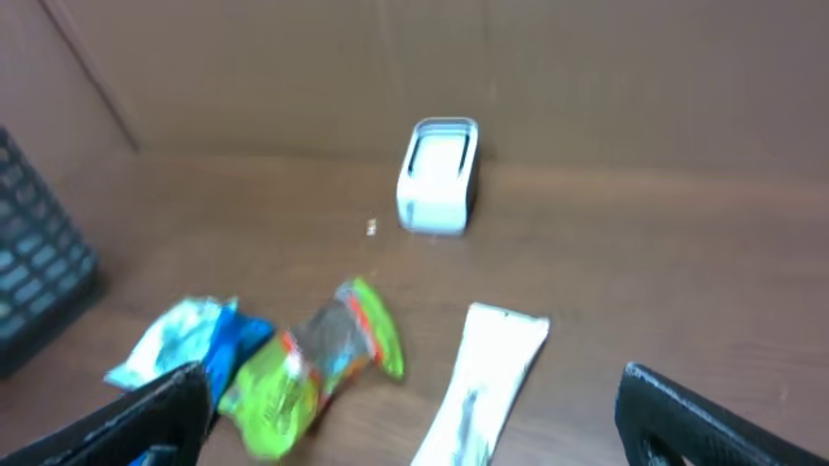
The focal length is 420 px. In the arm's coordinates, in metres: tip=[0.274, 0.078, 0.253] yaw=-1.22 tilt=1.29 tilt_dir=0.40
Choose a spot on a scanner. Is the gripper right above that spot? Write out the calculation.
Scanner: at (438, 175)
Going straight down, the gripper lands: below the image
Error right in the image ~ -0.005 m
Error up in the image ~ 0.386 m
Image right, in the arm's axes = (cos(yaw), sin(yaw)) = (cos(-1.22), sin(-1.22)) = (0.344, -0.939)
Image up, in the arm's axes = (-sin(yaw), cos(yaw)) = (0.939, 0.344)
Move = error right * image right + error up * image up = -0.005 * (0.344, -0.939) + 0.386 * (0.939, 0.344) = (0.361, 0.137) m
New position = tip + move = (0.274, 0.078) + (0.361, 0.137) = (0.635, 0.215) m
Distance to move = sqrt(0.361**2 + 0.137**2) = 0.386 m
Lined up (within 0.02 m)? 0.386 >= 0.02, so no
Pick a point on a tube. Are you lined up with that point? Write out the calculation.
Tube: at (486, 369)
Going straight down, the gripper lands: below the image
Error right in the image ~ 0.021 m
Error up in the image ~ 0.138 m
Image right, in the arm's axes = (cos(yaw), sin(yaw)) = (cos(-1.22), sin(-1.22)) = (0.344, -0.939)
Image up, in the arm's axes = (-sin(yaw), cos(yaw)) = (0.939, 0.344)
Move = error right * image right + error up * image up = 0.021 * (0.344, -0.939) + 0.138 * (0.939, 0.344) = (0.137, 0.028) m
New position = tip + move = (0.274, 0.078) + (0.137, 0.028) = (0.411, 0.106) m
Distance to move = sqrt(0.137**2 + 0.028**2) = 0.140 m
Lined up (within 0.02 m)? 0.140 >= 0.02, so no
